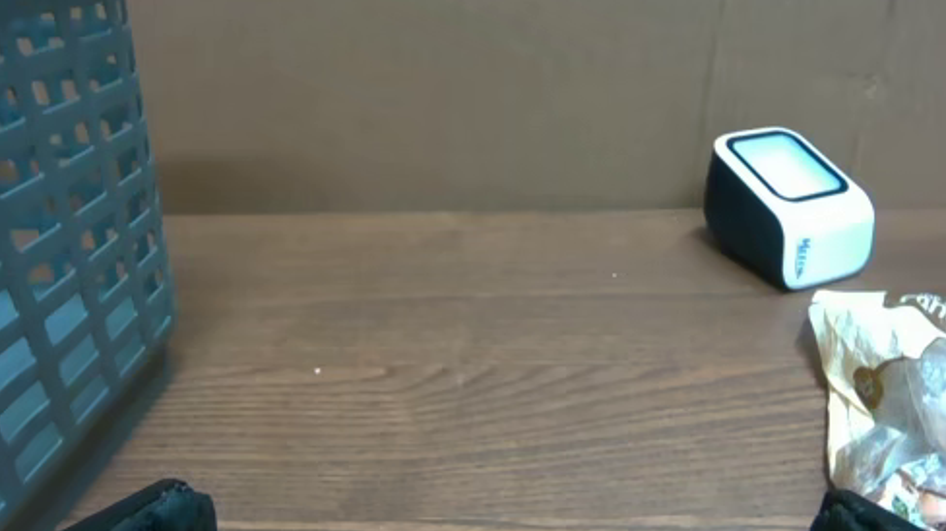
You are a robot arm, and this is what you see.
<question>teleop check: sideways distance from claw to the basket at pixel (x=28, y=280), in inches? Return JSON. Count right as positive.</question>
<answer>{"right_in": -7.6}</answer>
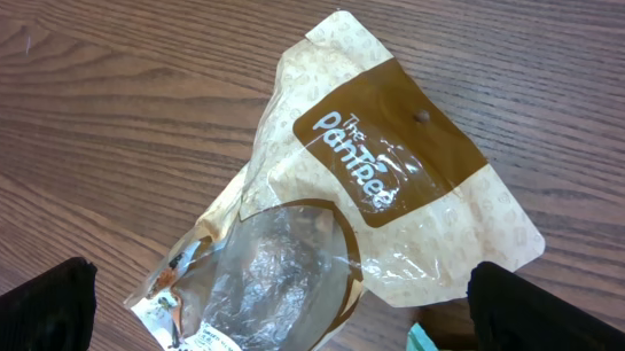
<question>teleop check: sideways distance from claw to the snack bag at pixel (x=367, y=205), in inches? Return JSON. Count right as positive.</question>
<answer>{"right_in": 1.4}</answer>
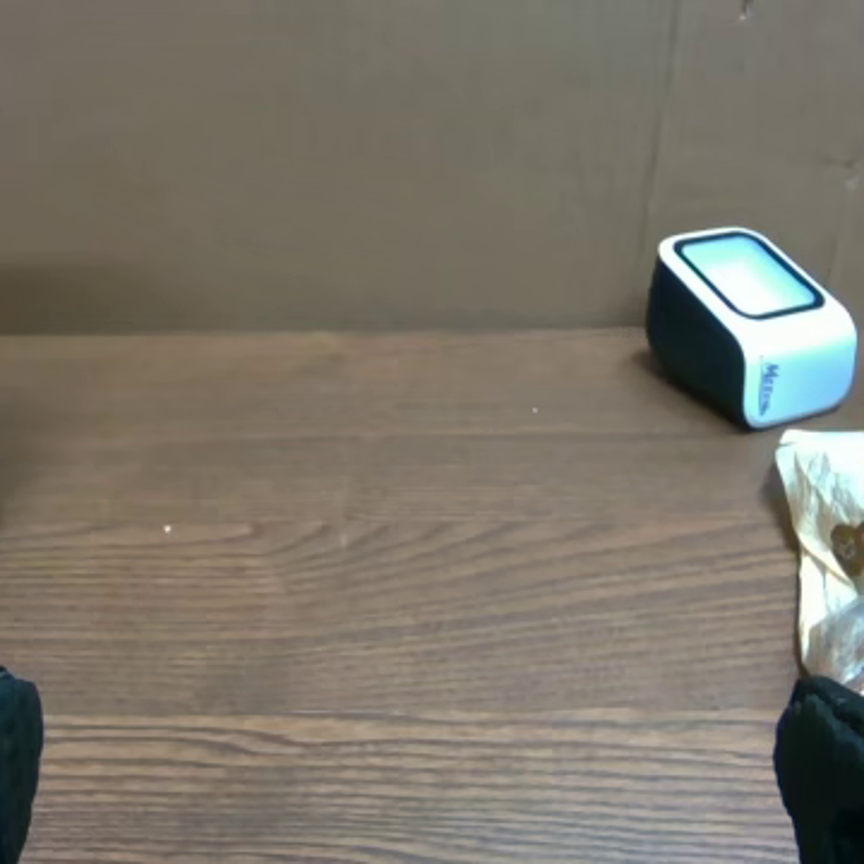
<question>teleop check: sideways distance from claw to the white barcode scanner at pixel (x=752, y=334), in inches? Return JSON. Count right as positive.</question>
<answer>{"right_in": 8.1}</answer>
